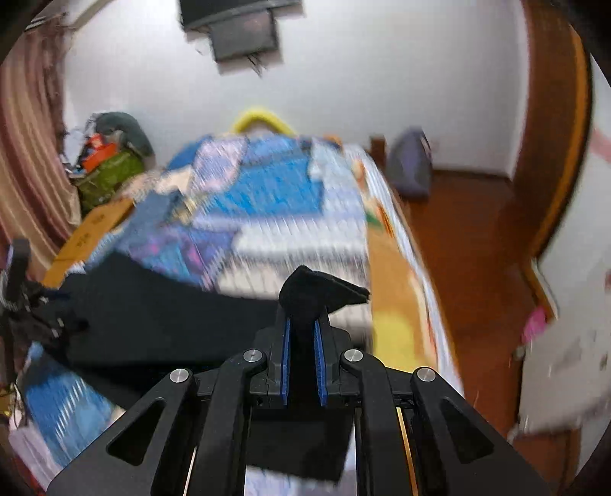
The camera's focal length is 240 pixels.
pixel (417,261) camera distance: 41.9 centimetres
pixel (183,73) range from camera: 109.3 centimetres
estimated depth of pixel (466,302): 86.6 centimetres
depth reading for pixel (301,290): 10.3 centimetres
farther of pixel (138,345) and pixel (457,109): Pixel (457,109)
distance from camera to pixel (243,144): 73.8 centimetres
range pixel (457,109) to pixel (243,144): 155.4 centimetres
